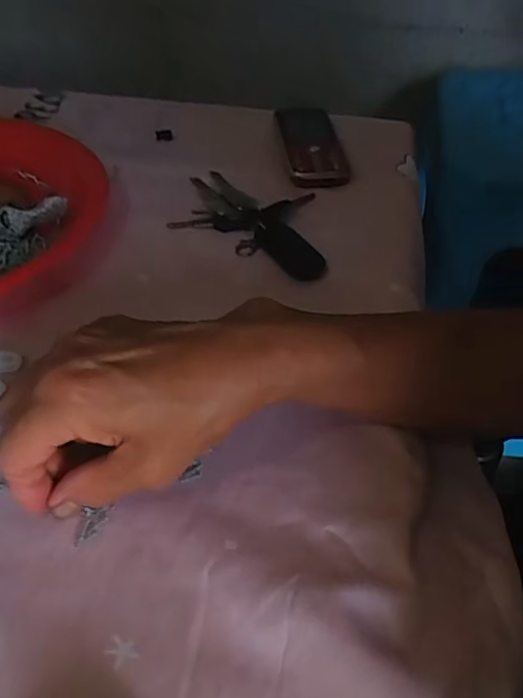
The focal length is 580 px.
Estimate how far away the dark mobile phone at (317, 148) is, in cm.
52.7
